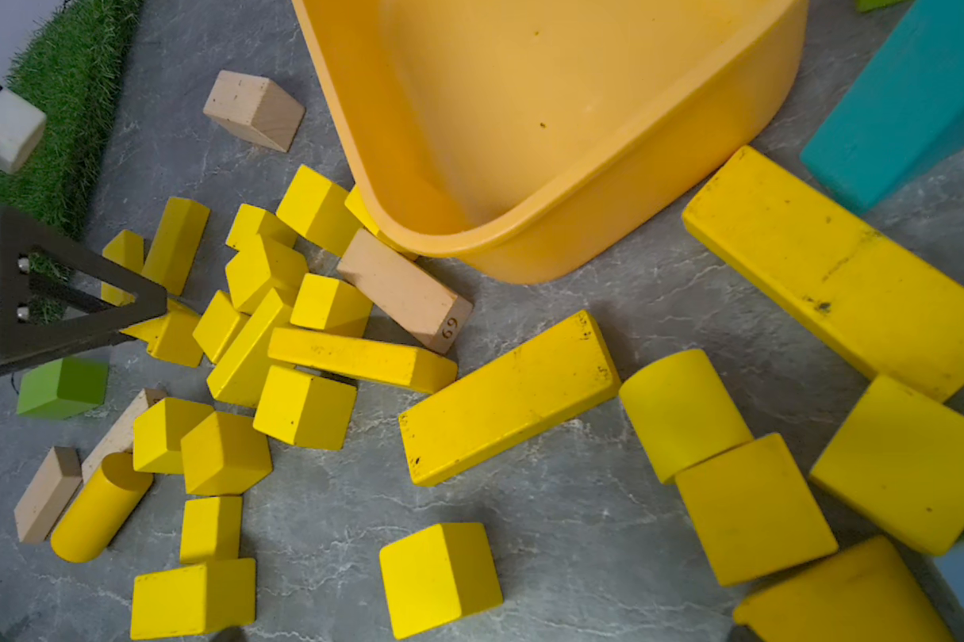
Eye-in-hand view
- Tell me: the yellow cylinder @ 113,491 or the yellow-orange tub, which is nearer the camera? Reply in plain English.
- It looks like the yellow-orange tub is nearer.
- How wide is the long yellow bar @ 552,379 where the fingers would close on it? Reply in plain English.
- 1.2 inches or so.
- I need the width of the yellow rounded block @ 674,395. Reply in plain English.
- 1.1 inches or so.
- Whats the length of the long yellow bar @ 552,379
Reply in plain English.
- 3.5 inches end to end.
- Give the depth of the long yellow bar @ 552,379 relative to the camera. Reply in plain English.
- Estimated at 7.7 inches.
- Please tell me the depth of the yellow rounded block @ 674,395 as seen from the camera. Reply in plain English.
- It's roughly 6.3 inches from the lens.
